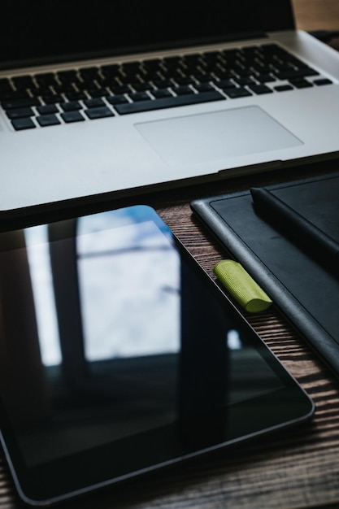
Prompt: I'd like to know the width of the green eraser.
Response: About 0.6 inches across.

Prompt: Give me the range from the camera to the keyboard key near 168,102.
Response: Close to 32.1 inches.

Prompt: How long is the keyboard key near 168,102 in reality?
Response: Maybe 3.4 inches.

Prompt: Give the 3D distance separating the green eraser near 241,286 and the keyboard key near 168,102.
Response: Roughly 9.5 inches.

